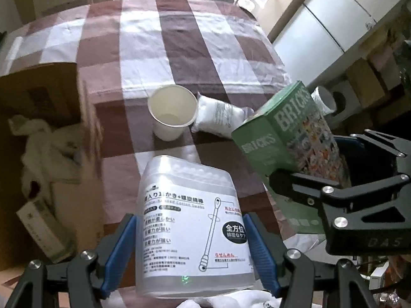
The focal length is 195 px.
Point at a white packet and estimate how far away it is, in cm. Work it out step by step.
Location: (221, 115)
Opposite edges: (216, 135), (226, 102)
Size in pixels = √((226 − 216)² + (135 − 102)²) = 34 px
Actual size ≈ 5.8 cm
Depth = focal length × actual size / size in pixels = 195 × 5.8 / 34 = 33.3 cm
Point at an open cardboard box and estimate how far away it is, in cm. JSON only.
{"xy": [35, 131], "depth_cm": 21.3}
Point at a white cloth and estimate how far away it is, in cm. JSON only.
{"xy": [44, 146], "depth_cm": 21.8}
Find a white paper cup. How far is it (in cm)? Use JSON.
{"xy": [172, 112], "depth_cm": 33.2}
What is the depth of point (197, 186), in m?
0.112
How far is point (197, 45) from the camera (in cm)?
41.5
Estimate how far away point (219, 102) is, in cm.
31.4
